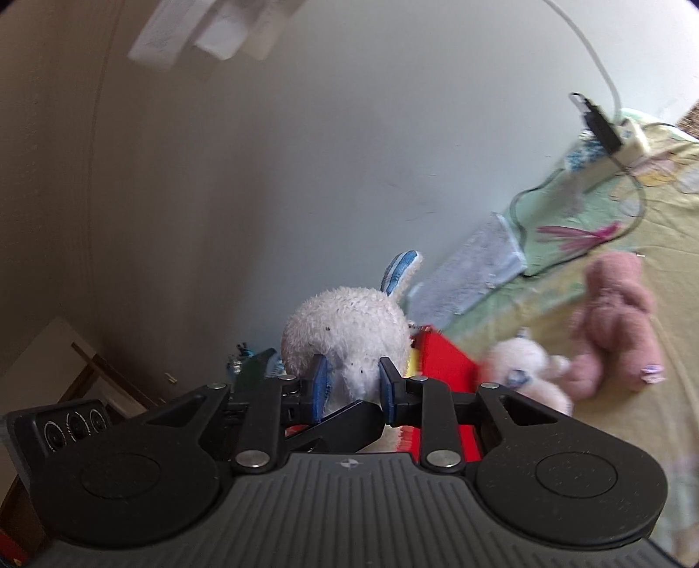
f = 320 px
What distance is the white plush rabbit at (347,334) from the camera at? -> approx. 14.4 cm
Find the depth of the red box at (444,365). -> approx. 32.6 cm
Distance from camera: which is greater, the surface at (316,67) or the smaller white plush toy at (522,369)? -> the surface at (316,67)
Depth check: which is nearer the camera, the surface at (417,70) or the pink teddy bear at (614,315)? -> the pink teddy bear at (614,315)
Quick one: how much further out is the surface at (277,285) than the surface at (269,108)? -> approx. 32.2 cm
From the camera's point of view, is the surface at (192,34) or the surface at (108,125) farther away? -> the surface at (108,125)
